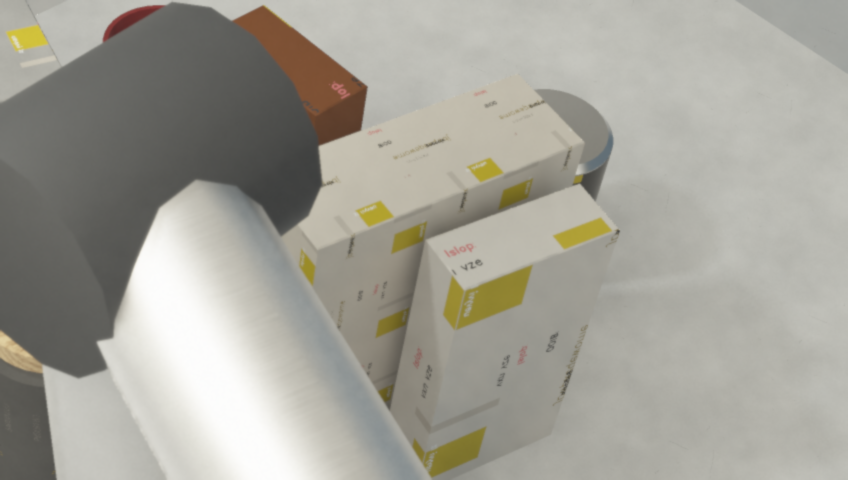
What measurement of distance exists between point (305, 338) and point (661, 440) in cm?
50.6

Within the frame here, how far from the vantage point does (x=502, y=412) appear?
87.6 centimetres

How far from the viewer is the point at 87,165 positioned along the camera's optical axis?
0.476 metres

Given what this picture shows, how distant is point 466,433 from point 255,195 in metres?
0.384

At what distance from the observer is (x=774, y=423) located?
96.2 cm

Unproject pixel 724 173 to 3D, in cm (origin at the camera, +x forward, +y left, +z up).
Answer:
(110.5, -20.9, 4.6)

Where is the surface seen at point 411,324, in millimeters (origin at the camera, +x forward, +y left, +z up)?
(823, 6, -44)

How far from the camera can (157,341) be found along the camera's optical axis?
0.472 m

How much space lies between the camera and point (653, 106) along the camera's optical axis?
1.142 m

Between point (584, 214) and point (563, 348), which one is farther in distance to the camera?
point (563, 348)

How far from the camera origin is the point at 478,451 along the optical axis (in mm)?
894

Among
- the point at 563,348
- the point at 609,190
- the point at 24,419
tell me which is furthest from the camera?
the point at 609,190

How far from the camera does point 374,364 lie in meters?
0.849

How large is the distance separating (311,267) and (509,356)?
13.5cm

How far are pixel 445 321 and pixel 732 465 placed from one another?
9.61 inches

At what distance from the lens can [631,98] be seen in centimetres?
114.5

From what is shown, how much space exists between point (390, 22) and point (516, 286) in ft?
1.400

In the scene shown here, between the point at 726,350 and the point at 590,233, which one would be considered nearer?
the point at 590,233

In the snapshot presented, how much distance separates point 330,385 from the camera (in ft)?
1.531

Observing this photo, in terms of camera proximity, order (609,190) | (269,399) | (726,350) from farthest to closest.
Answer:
(609,190)
(726,350)
(269,399)

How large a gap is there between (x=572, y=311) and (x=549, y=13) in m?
0.417

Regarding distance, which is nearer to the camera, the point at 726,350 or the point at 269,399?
the point at 269,399

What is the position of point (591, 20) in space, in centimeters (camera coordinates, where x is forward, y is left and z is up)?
(119.9, -12.6, 16.5)
